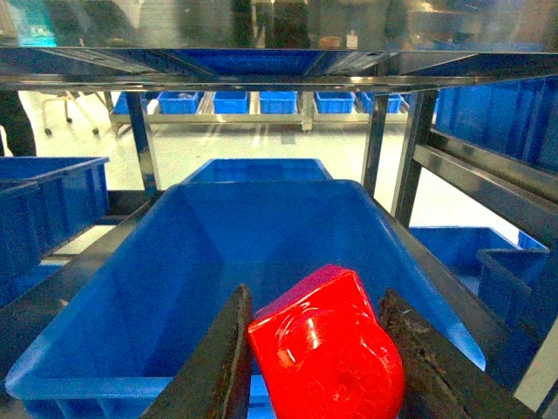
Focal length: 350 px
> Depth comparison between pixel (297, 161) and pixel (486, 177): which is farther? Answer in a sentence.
Out of pixel (297, 161) and pixel (486, 177), the one further from the camera is pixel (297, 161).
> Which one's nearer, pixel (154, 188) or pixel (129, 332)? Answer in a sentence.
When pixel (154, 188) and pixel (129, 332) are compared by distance to the camera, the closer is pixel (129, 332).
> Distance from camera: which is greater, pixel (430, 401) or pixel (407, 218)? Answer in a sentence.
As for pixel (430, 401) and pixel (407, 218), the farther away is pixel (407, 218).
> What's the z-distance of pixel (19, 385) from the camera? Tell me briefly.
The photo places pixel (19, 385) at a depth of 0.233 m.
